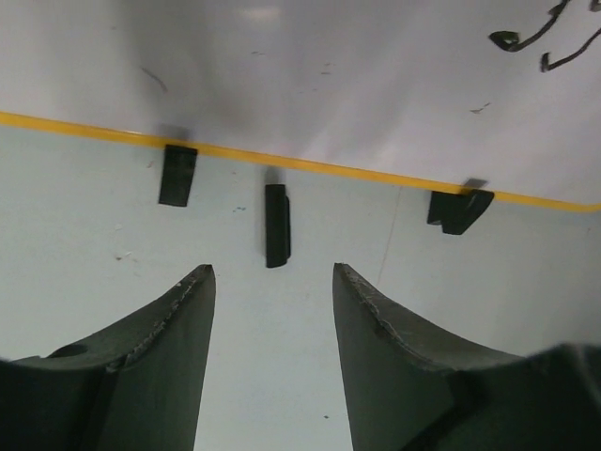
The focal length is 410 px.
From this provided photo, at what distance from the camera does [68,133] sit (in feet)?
0.510

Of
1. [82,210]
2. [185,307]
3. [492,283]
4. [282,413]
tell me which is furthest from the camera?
[492,283]

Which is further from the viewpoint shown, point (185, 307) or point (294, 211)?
point (294, 211)

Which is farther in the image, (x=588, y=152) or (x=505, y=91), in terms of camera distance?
(x=588, y=152)

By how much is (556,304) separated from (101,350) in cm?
30.0

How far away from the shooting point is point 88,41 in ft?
0.422

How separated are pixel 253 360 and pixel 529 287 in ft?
0.616

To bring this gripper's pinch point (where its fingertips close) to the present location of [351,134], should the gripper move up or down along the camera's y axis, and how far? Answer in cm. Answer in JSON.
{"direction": "up", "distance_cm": 5.8}

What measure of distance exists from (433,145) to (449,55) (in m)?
0.045

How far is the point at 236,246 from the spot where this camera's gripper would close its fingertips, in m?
0.061

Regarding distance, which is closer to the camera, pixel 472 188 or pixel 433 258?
pixel 472 188

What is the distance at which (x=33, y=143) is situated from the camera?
0.168 metres

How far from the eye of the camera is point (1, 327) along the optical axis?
0.568 ft

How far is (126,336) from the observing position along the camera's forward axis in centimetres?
8.2

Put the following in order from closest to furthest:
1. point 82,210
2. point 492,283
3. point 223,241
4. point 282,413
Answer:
point 82,210
point 223,241
point 282,413
point 492,283

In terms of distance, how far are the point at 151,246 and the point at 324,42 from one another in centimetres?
12.0

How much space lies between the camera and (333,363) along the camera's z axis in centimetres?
23.2

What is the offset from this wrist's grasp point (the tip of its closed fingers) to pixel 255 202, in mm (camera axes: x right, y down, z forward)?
(-12, -31, 57)

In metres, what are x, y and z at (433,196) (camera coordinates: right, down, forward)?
(0.076, -0.016, 0.237)

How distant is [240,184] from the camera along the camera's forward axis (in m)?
0.202

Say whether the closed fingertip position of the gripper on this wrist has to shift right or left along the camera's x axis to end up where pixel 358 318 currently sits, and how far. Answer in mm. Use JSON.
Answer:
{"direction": "right", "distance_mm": 25}

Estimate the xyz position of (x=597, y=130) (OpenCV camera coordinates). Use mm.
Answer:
(135, -43, 191)

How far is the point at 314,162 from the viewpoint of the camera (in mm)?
187

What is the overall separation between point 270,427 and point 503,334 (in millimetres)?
162

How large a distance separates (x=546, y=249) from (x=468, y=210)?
0.100 m

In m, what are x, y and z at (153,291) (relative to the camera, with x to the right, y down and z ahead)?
(-0.072, 0.032, 0.194)

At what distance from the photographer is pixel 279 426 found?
22.6 centimetres
